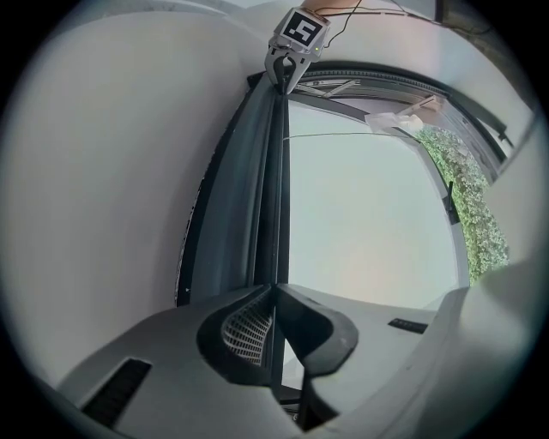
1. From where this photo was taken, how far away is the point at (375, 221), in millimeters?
The camera is 254 millimeters from the point at (375, 221).
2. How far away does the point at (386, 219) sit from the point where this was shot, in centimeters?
Around 25.8 centimeters.
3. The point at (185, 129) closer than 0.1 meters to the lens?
no
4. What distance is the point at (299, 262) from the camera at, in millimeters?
215 millimeters, roughly.
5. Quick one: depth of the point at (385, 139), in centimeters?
About 39.2 centimeters.
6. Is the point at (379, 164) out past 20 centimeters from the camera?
yes
